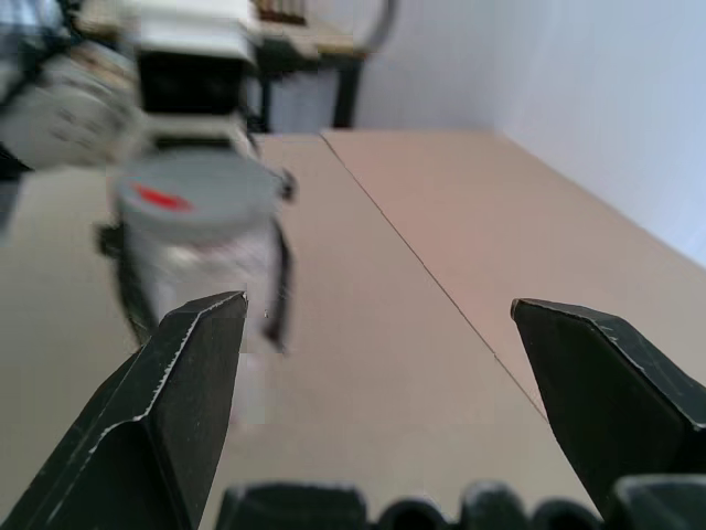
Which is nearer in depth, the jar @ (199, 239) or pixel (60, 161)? From the camera's viewpoint, the closer of the jar @ (199, 239) and pixel (60, 161) is the jar @ (199, 239).
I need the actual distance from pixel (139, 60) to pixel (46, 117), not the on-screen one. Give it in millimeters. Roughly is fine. As the crow flies, pixel (139, 60) to pixel (46, 117) is 98 millimetres.
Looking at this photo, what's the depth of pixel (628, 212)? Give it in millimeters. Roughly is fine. The picture puts pixel (628, 212) at a depth of 684 millimetres.
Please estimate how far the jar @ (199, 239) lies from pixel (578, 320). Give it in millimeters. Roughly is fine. From the jar @ (199, 239) to pixel (578, 320) it is 95 millimetres.
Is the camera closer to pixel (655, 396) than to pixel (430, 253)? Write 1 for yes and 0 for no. 1
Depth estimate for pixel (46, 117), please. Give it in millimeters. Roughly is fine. The distance from the camera to pixel (46, 117) is 205 millimetres.
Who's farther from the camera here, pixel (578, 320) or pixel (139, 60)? Of pixel (578, 320) and pixel (139, 60), the camera is farther from pixel (139, 60).
